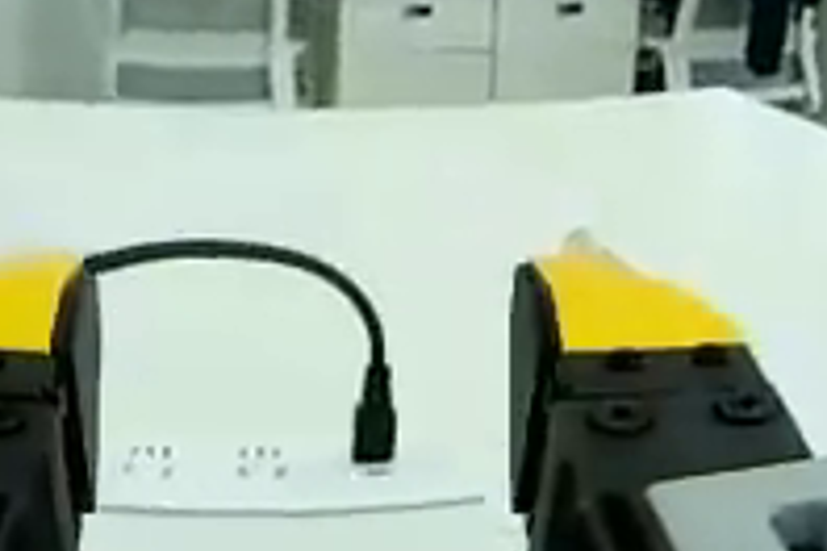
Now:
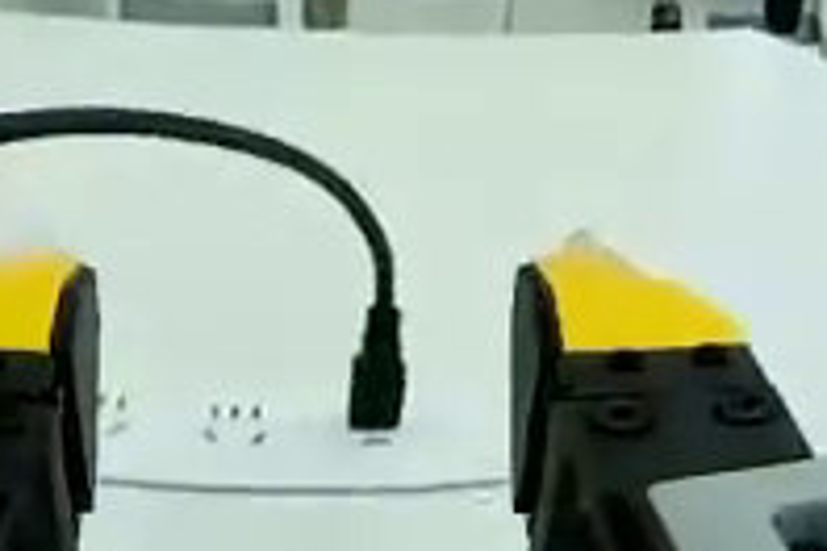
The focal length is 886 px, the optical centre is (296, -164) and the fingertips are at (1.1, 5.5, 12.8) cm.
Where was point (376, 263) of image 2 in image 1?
[370, 333]
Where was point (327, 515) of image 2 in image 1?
[327, 534]
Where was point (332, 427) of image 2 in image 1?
[334, 464]
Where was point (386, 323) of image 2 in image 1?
[380, 378]
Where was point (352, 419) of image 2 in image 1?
[355, 454]
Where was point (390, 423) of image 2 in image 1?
[386, 457]
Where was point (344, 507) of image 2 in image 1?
[343, 526]
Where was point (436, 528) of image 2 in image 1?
[433, 542]
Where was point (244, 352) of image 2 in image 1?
[252, 402]
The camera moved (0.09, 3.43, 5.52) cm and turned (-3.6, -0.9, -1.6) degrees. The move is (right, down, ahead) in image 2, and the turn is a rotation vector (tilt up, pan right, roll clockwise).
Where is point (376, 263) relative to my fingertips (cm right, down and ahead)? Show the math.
Same point in image 1: (370, 333)
Lens distortion: too large to triangulate
Depth by eye ≈ 22.3 cm
Right of the camera ≈ 2.2 cm
Down from the camera ≈ 11.8 cm
From the fingertips = (right, down, depth) − fingertips = (2.2, 11.8, 22.3) − (1.1, 5.5, 12.8) = (1.1, 6.3, 9.5) cm
Between the fingers? no
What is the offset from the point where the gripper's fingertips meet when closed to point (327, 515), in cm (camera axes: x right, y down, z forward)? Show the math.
Same point in image 1: (327, 534)
Lens distortion: too large to triangulate
Depth by eye ≈ 18.7 cm
Right of the camera ≈ 0.9 cm
Down from the camera ≈ 18.3 cm
From the fingertips = (right, down, depth) − fingertips = (0.9, 18.3, 18.7) − (1.1, 5.5, 12.8) = (-0.2, 12.8, 5.9) cm
Between the fingers? no
